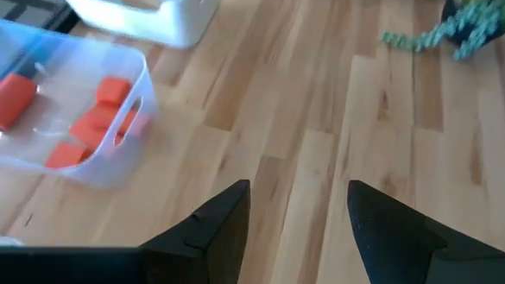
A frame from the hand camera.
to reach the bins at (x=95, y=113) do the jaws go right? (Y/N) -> N
